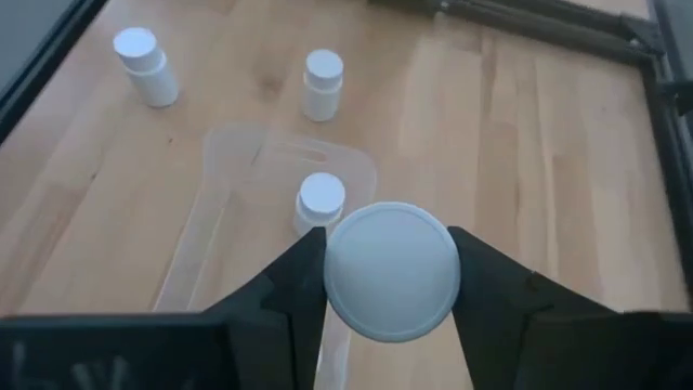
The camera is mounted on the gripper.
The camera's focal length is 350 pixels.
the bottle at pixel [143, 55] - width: 3.8 centimeters
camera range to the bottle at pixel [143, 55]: 31.0 centimeters
